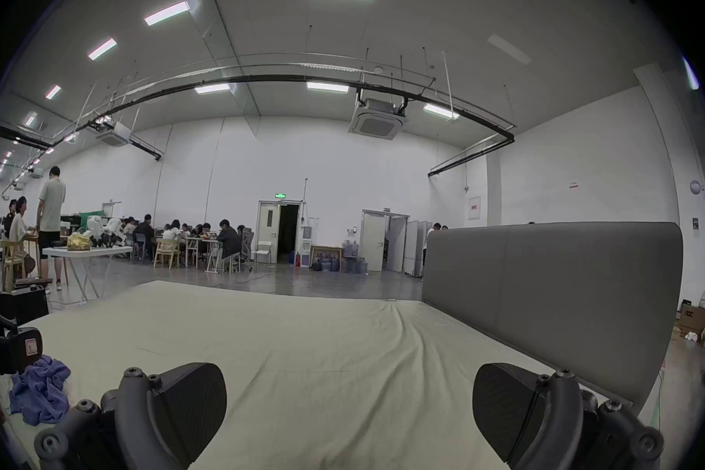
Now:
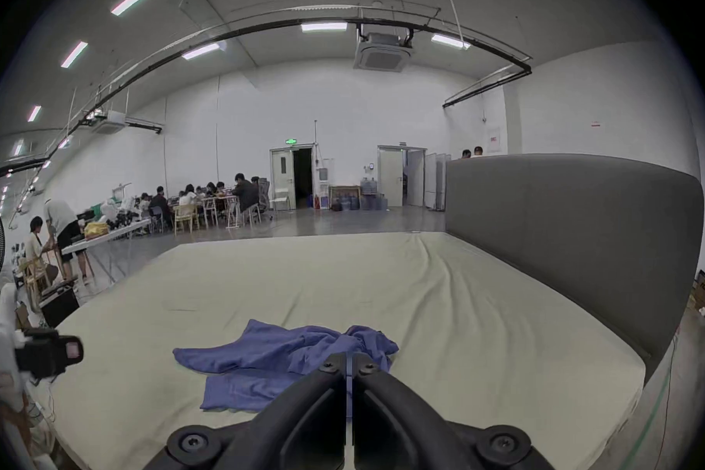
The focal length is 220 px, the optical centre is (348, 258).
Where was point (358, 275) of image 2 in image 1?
[330, 341]
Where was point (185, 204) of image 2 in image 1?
[168, 239]
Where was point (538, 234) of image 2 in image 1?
[513, 303]
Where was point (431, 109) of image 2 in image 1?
[416, 177]
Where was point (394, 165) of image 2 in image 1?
[376, 230]
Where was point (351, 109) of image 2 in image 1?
[342, 172]
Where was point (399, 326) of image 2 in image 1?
[367, 398]
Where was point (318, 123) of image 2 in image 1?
[309, 181]
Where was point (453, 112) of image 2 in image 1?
[437, 181]
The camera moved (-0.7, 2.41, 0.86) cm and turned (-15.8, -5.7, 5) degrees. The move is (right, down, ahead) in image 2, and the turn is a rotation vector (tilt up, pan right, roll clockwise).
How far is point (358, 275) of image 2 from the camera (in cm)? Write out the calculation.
In image 1: (330, 341)
Lens distortion: small
Corrected for the turn = (330, 341) rotated by (15.8, 5.7, -5) degrees = (357, 277)
Shift in y = 277 - 275 = 2 px, too small to triangulate
Depth ≈ 83.4 cm
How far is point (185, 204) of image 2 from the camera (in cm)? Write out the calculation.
In image 1: (168, 239)
Lens distortion: too large to triangulate
Depth ≈ 398.0 cm
